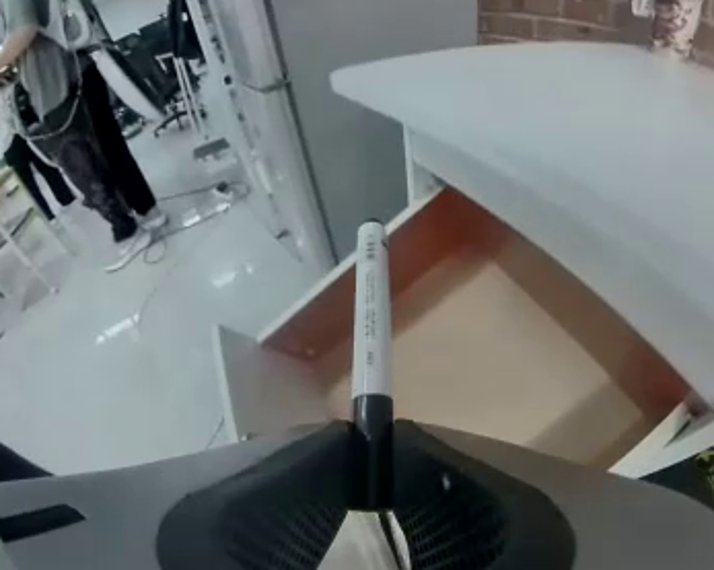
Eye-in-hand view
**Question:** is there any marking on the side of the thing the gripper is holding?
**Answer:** yes, there's small dark printed text running along its white barrel.

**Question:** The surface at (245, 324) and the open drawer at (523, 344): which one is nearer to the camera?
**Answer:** the open drawer at (523, 344)

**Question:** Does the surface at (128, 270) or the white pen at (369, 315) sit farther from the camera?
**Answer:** the surface at (128, 270)

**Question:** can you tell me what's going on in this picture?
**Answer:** a gripper is holding a white and black marker over an open, empty-looking drawer, with people standing on a shiny floor in the background.

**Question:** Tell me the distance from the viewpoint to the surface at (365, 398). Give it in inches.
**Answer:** approx. 4.5 inches

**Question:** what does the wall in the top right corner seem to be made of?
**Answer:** it looks like it's made of brick.

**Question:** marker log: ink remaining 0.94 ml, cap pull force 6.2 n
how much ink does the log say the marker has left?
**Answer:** 0.94 ml

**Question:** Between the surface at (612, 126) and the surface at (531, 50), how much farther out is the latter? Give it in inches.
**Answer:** approx. 5.0 inches

